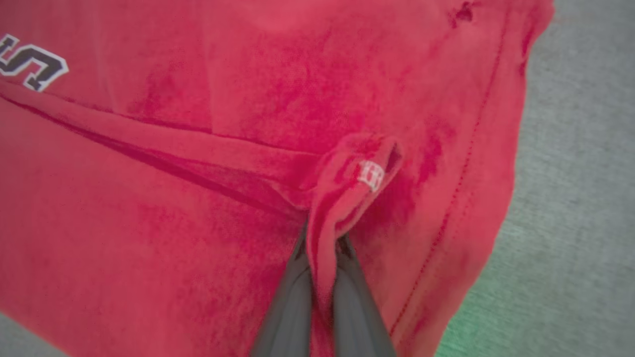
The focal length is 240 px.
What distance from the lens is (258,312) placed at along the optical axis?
100 millimetres

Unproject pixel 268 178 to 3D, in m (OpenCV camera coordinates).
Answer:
(-0.021, -0.008, 0.107)

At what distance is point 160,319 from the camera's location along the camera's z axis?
0.343 feet

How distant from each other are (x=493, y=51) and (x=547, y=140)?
0.044m

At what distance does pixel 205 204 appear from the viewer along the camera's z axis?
11.0 cm

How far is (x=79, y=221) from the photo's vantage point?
0.114 m

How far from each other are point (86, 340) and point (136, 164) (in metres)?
0.082

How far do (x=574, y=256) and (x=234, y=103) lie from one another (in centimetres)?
15.6

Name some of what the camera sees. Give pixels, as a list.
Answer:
- small white label (371,174)

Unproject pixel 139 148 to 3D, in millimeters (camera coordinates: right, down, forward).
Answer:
(-85, -23, 116)

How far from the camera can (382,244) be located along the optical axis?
98 millimetres

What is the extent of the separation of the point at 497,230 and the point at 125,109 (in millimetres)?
177

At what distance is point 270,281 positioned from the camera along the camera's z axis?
0.333 feet

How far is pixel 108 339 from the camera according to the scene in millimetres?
104

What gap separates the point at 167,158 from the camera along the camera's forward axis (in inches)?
4.50
